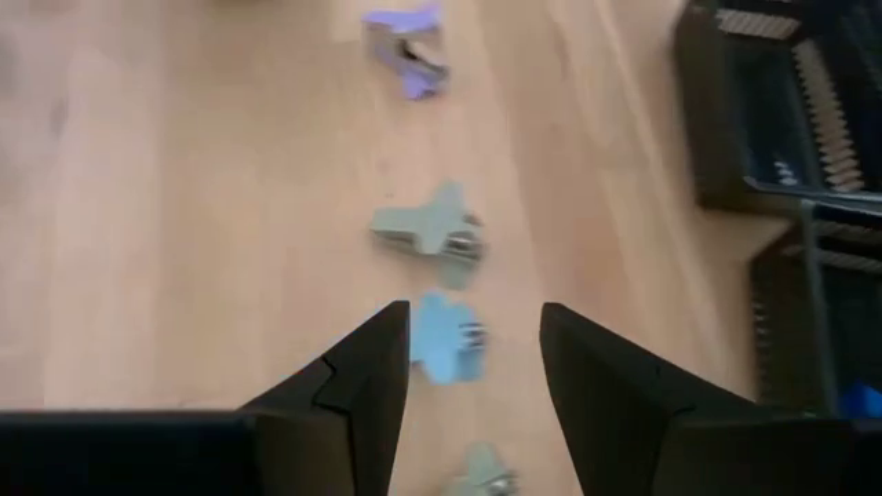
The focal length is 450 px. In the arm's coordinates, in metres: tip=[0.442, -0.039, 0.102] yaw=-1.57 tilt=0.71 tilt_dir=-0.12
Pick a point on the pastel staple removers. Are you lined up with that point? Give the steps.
Pastel staple removers: pixel (444, 338)
Going straight down, the gripper lands at: (445, 356)
Gap right in the image ≈ -0.001 m
Gap up in the image ≈ 0.007 m
Image right, in the arm's axes = (cos(yaw), sin(yaw)) = (cos(-1.57), sin(-1.57)) = (0.001, -1.000)
Image up, in the arm's axes = (-sin(yaw), cos(yaw)) = (1.000, 0.001)
Move = gap right × image right + gap up × image up = -0.001 × (0.001, -1.000) + 0.007 × (1.000, 0.001) = (0.007, 0.001) m
New position = tip + move = (0.442, -0.039) + (0.007, 0.001) = (0.449, -0.038) m
Length of the move = √(0.007² + 0.001²) = 0.007 m
Lined up (within 0.02 m)? 0.007 < 0.02, so yes
